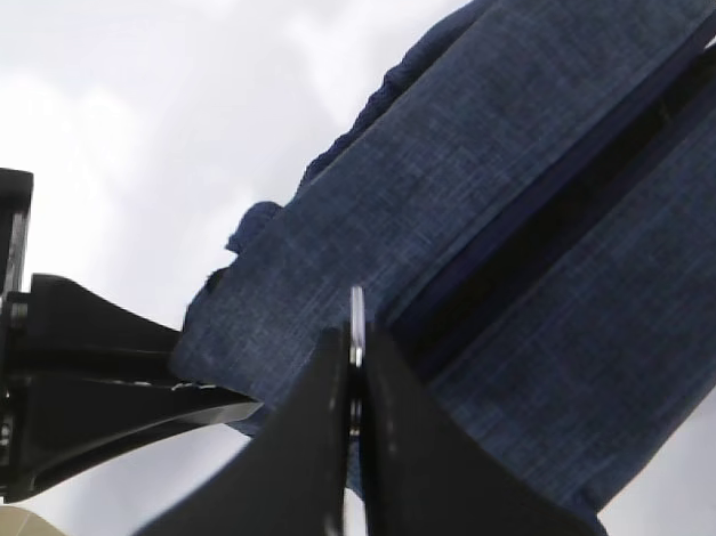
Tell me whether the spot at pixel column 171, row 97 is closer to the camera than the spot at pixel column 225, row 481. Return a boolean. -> False
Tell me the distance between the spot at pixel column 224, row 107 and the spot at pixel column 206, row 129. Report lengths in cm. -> 2.0
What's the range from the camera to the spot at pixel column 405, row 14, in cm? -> 37.6
